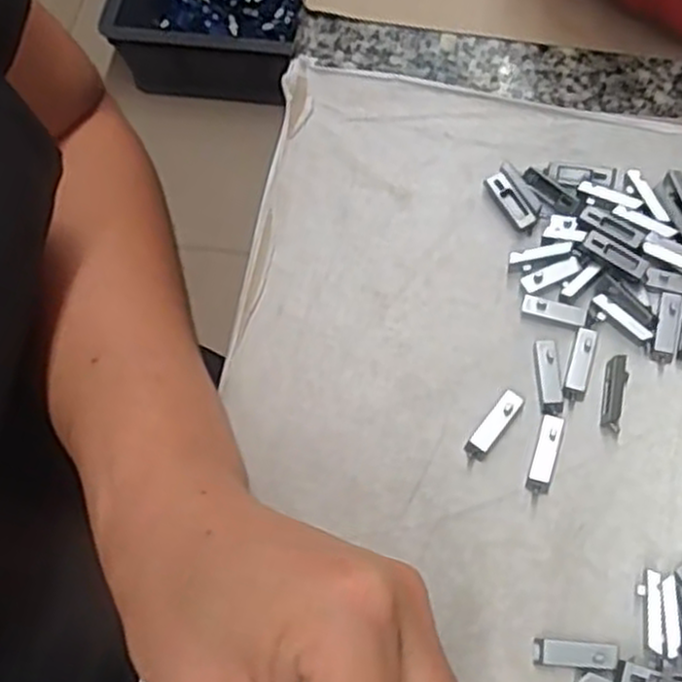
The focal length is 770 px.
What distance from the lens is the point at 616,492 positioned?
239 mm

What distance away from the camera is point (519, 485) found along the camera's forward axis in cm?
24.4

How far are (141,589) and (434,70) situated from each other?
22.2cm

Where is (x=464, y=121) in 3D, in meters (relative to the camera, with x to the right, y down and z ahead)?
(0.050, -0.084, 0.299)

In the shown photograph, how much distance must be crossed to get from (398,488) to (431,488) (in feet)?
0.035

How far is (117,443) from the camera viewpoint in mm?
220

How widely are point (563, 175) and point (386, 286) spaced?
79 millimetres

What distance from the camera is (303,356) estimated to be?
0.274m

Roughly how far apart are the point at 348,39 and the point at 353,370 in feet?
0.467

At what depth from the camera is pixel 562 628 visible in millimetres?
225

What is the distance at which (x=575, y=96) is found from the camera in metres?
0.298

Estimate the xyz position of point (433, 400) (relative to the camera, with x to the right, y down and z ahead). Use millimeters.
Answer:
(33, 21, 259)

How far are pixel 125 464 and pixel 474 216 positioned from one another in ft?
0.493

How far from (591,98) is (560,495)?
0.517 feet

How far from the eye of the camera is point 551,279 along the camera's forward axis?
0.267m

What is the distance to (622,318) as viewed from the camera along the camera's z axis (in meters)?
0.256

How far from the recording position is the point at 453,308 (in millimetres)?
274

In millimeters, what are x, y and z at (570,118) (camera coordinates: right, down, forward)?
(91, -86, 294)
